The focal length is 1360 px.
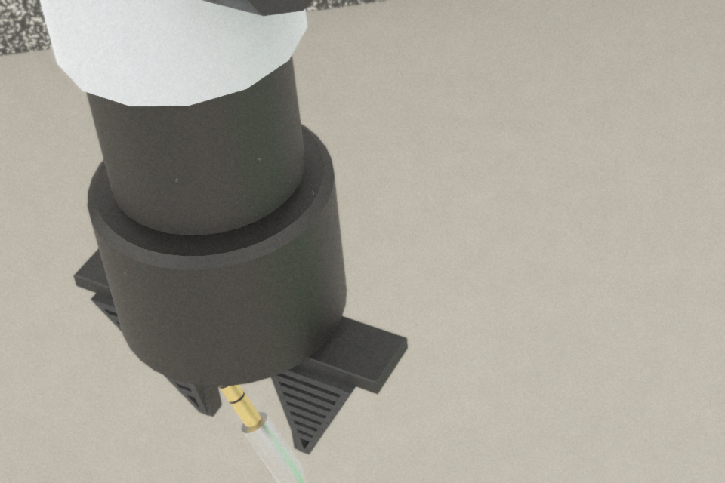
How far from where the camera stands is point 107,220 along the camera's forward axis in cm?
39.7

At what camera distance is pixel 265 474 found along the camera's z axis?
1779 millimetres

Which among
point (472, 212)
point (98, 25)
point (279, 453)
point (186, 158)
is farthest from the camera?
point (472, 212)

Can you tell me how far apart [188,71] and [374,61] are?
2.196 m

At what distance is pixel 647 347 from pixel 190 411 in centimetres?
65.2

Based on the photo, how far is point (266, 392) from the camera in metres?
1.890

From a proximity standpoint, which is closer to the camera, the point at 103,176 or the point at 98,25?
the point at 98,25

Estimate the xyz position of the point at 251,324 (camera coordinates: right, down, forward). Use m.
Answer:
(-0.033, 0.024, 0.402)

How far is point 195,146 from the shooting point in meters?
0.364

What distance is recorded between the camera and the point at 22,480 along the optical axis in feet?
5.834

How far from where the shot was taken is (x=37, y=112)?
2.409 meters

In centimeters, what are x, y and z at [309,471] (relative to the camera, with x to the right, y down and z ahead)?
(-7.0, 30.1, 178.2)

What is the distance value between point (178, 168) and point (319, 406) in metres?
0.112

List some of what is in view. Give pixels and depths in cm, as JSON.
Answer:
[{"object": "plug", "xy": [265, 438], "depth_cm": 48.8}]

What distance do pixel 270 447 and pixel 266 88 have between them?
17.1cm

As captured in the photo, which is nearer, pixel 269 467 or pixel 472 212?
pixel 269 467

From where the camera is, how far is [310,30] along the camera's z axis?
8.533 ft

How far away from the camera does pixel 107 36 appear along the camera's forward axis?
335mm
